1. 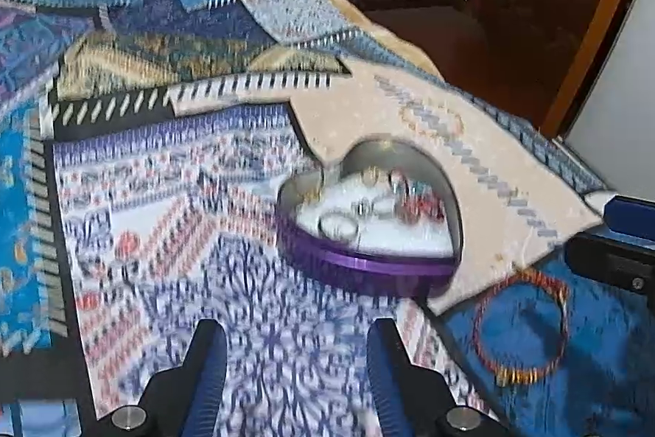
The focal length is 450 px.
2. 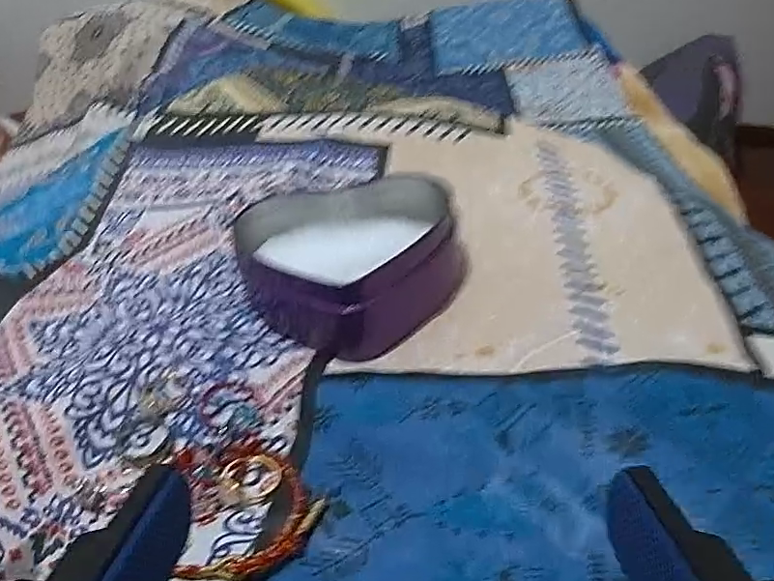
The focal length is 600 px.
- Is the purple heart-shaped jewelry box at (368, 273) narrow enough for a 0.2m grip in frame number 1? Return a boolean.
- true
